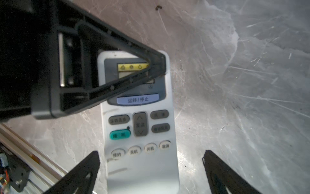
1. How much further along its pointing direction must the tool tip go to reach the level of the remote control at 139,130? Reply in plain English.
Looking down the gripper's axis, the fingertips are behind the remote control at 139,130 by 0.006 m.
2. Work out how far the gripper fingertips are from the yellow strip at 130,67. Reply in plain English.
From the end effector fingertips to the yellow strip at 130,67 it is 0.073 m.
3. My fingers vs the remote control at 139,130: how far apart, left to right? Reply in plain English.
To line the gripper up with the remote control at 139,130, it needs to move 0.009 m to the left.
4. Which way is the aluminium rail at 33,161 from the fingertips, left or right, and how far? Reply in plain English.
The lateral move that lines the hand up with the aluminium rail at 33,161 is 0.324 m to the left.
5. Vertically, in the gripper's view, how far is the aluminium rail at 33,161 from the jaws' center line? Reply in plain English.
The up/down move of the end effector in its own frame that lines it up with the aluminium rail at 33,161 is 0.205 m down.
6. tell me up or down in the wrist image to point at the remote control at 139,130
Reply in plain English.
For the jaws to point directly at the remote control at 139,130, the camera frame direction is up.
